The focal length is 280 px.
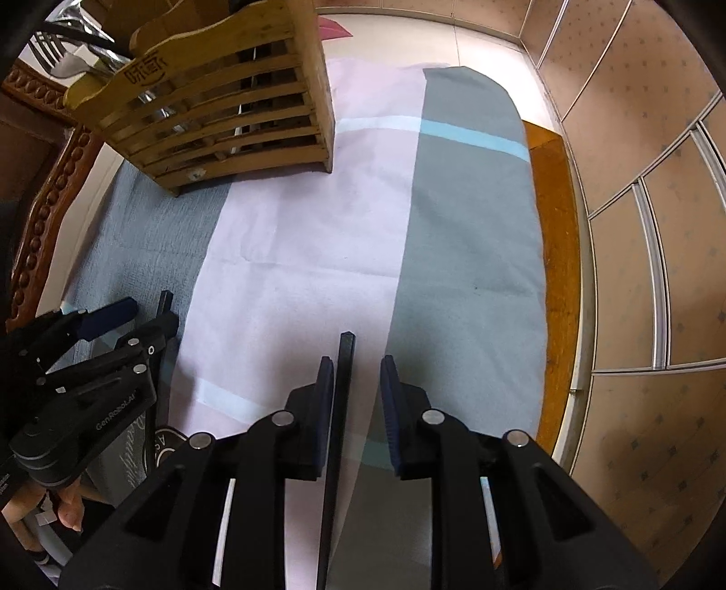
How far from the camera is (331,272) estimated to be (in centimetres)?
15.9

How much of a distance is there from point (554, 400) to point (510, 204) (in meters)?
0.128

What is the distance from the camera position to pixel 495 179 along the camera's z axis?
0.160 meters

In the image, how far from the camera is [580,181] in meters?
0.588

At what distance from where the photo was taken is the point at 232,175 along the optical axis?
0.183m

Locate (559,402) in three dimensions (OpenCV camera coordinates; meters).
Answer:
(0.126, 0.067, 0.135)

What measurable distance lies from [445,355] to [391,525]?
107mm

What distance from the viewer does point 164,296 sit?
0.526 ft

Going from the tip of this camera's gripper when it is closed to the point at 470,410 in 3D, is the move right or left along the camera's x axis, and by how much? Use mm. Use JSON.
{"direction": "right", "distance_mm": 59}

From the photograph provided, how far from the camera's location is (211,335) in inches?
6.16

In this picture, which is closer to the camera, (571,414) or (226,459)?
(226,459)

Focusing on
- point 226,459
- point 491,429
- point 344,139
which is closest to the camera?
point 226,459

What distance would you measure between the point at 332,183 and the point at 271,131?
0.178 feet

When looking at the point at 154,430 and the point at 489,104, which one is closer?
the point at 154,430

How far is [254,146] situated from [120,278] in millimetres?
158

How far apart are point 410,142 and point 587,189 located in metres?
0.747

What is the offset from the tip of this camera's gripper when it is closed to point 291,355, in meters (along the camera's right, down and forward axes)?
(-0.039, -0.004, 0.022)

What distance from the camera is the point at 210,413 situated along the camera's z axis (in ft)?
0.477

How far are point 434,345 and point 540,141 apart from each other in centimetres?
20.5

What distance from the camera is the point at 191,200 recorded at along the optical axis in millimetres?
181

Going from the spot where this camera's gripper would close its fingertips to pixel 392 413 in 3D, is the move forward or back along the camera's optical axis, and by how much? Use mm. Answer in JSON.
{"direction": "back", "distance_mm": 40}

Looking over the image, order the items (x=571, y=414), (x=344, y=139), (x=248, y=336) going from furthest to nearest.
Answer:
(x=571, y=414) → (x=344, y=139) → (x=248, y=336)

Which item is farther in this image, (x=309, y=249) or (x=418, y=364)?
(x=309, y=249)

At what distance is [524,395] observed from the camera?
0.431 feet

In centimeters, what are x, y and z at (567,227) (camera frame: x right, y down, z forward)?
(15.3, -5.2, 16.1)

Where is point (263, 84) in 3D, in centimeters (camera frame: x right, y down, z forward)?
(-4.7, -10.3, 10.1)

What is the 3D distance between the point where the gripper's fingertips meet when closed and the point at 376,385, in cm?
1.9
